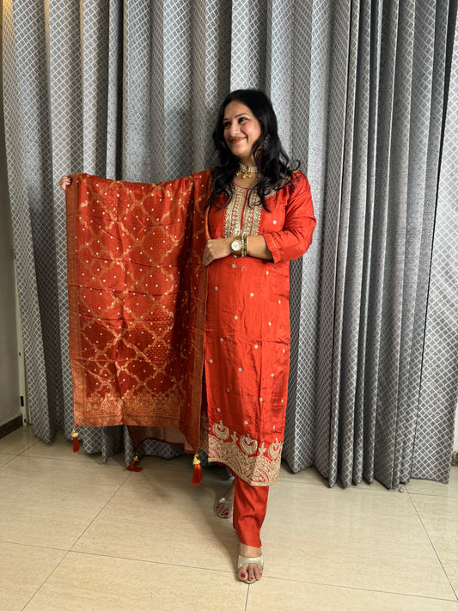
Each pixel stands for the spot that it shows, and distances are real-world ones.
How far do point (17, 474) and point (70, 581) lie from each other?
0.81m

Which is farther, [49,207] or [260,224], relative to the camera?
[49,207]

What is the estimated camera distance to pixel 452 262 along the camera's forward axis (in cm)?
192

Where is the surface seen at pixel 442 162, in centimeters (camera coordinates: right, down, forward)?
(92, -62, 188)

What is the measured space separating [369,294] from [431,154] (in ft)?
2.18

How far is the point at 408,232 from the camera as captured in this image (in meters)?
1.94

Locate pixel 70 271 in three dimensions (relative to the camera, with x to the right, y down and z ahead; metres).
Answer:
(-0.65, -0.14, 1.78)

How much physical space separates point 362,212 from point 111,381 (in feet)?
4.25

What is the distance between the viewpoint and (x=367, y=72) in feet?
5.85

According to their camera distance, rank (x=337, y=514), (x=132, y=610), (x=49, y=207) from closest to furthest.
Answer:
(x=132, y=610) → (x=337, y=514) → (x=49, y=207)

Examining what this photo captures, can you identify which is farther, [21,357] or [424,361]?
[21,357]

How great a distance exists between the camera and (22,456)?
2.19 metres

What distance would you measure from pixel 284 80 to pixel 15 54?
1289mm

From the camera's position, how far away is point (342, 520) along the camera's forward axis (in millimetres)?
1744

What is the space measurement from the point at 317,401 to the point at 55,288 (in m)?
1.46

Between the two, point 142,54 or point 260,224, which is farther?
point 142,54

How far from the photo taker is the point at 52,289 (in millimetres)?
2293

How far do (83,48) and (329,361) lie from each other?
178cm

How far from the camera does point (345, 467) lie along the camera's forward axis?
6.46 feet

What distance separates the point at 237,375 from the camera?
1.48 meters

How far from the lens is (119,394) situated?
187 centimetres

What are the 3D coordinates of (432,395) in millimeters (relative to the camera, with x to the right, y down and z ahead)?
(944, 418, 2012)

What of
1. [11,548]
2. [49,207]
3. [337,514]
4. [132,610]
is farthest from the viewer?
[49,207]
